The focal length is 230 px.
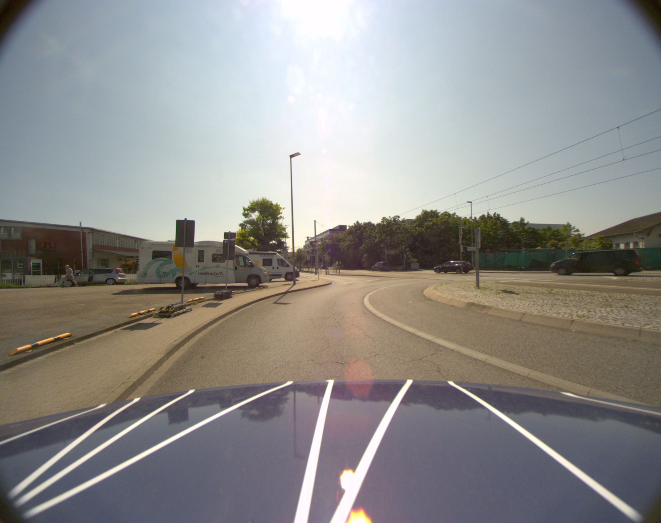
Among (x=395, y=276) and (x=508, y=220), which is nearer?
(x=395, y=276)

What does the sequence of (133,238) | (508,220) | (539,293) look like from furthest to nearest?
(508,220), (133,238), (539,293)

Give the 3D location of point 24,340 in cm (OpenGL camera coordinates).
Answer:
(-617, -153, -466)

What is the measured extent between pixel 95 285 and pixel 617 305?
30.3 m

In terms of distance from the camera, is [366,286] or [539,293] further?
[366,286]

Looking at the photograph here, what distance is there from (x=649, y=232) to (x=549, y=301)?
3623 cm

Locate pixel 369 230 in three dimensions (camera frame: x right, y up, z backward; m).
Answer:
(8.68, 7.68, -53.32)

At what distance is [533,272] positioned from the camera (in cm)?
2423

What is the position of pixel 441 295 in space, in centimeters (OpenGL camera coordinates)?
(418, -118, -883)

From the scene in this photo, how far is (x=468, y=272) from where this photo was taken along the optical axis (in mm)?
26968

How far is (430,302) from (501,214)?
53808 millimetres

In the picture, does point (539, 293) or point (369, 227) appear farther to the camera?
point (369, 227)

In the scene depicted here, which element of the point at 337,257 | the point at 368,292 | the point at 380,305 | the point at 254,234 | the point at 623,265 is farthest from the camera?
the point at 337,257

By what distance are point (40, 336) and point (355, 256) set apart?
60.4 meters

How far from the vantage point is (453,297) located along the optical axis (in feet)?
27.0

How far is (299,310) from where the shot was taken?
836cm

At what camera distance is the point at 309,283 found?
18470mm

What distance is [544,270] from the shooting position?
81.2 ft

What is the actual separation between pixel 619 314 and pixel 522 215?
64.5 m

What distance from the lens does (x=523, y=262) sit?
2676 centimetres

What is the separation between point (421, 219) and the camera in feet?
157

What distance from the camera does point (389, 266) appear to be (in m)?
40.6

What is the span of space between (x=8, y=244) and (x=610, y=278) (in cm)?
6416
